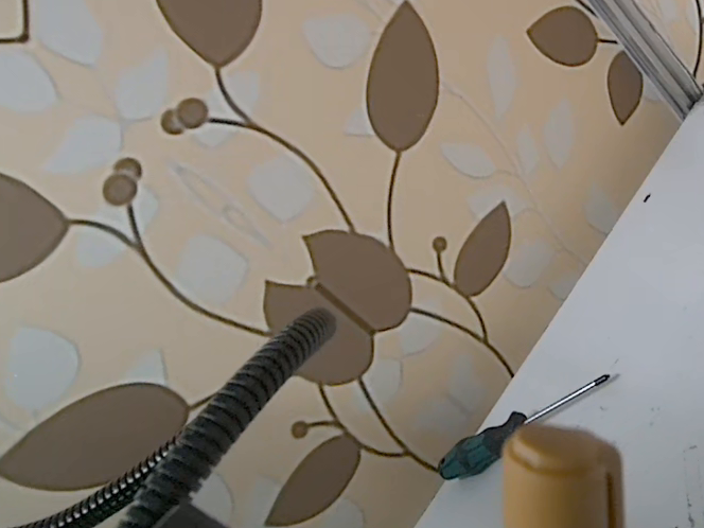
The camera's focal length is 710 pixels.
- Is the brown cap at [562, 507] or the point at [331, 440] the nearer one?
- the brown cap at [562, 507]
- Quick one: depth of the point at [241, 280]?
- about 772 millimetres
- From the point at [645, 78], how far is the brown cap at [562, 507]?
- about 897 millimetres
